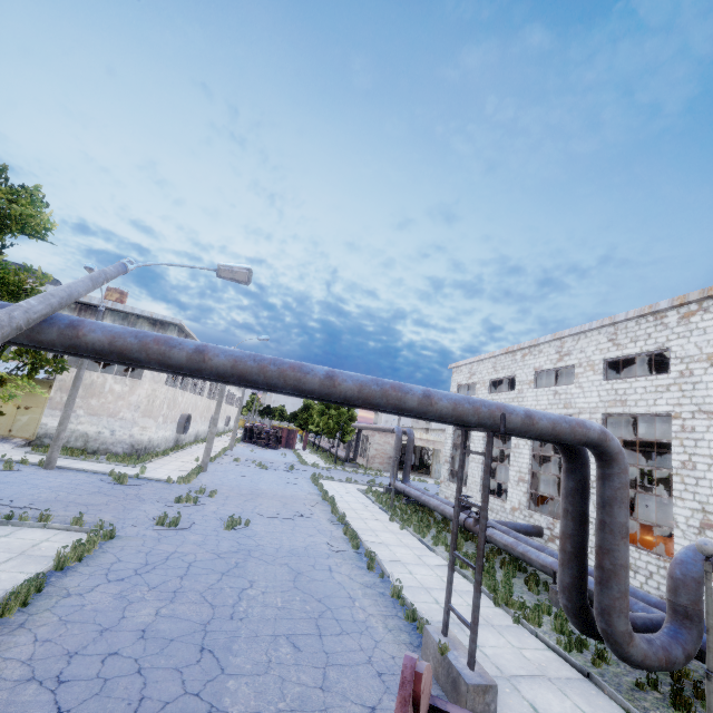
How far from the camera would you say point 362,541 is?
46.8 ft

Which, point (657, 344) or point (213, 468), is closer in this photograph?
point (657, 344)

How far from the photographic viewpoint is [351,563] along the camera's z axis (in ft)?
39.8

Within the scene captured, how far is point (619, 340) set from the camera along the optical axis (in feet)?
52.3

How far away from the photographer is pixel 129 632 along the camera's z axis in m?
6.71

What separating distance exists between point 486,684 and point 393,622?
10.4ft

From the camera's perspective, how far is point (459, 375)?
29438 mm

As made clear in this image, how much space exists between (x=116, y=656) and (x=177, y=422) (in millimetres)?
29323

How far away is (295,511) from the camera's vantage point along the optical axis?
1781cm

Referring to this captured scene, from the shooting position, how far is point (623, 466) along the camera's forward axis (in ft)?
24.4

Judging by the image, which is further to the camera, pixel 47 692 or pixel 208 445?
pixel 208 445

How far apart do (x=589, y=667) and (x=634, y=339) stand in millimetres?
12492

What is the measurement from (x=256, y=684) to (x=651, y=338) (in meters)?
17.4

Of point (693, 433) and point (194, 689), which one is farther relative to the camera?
point (693, 433)

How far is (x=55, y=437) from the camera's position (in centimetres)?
1811

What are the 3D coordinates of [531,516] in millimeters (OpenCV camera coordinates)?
(9252, 8429, 18797)

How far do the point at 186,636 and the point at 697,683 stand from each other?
451 inches

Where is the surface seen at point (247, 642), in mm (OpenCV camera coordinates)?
(-2132, 5608, 6996)

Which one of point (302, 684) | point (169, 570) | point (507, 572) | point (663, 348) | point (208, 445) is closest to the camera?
point (302, 684)

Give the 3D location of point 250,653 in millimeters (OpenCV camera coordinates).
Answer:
(-1993, 5563, 6680)

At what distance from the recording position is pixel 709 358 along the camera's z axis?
1246 cm

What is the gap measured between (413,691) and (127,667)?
21.7 feet

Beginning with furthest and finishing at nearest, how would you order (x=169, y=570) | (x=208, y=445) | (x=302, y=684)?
(x=208, y=445)
(x=169, y=570)
(x=302, y=684)
